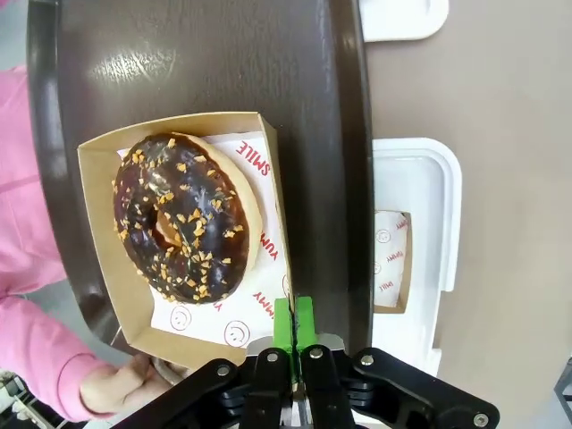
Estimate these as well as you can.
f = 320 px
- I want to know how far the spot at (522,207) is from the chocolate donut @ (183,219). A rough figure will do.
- 15 inches
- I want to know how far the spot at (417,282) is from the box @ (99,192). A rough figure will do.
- 14 inches
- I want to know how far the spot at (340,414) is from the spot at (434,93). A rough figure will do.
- 13 inches
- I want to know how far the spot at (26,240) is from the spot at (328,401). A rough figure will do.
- 20 inches
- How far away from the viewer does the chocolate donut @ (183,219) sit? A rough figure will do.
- 5 inches
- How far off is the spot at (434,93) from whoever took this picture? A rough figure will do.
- 12 inches
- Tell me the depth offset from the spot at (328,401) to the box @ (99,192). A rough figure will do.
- 4 inches
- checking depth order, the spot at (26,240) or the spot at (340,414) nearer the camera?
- the spot at (340,414)
